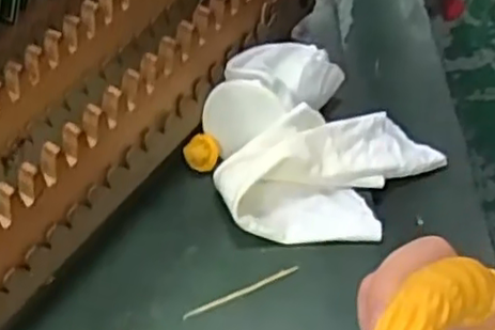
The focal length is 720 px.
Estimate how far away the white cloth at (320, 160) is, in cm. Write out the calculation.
Edge pixels: (212, 90), (381, 238)
Actual span ≈ 12.1 cm
Apparent span = √((381 − 212)² + (238 − 90)²) = 225 px
Distance from the camera = focal length × actual span ÷ apparent span = 720 × 12.1 ÷ 225 = 38.7 cm
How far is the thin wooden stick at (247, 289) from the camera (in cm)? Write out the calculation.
Edge pixels: (183, 318), (298, 267)
Actual span ≈ 6.3 cm
Apparent span = √((298 − 183)² + (318 − 267)²) = 126 px
Distance from the camera = focal length × actual span ÷ apparent span = 720 × 6.3 ÷ 126 = 36.0 cm
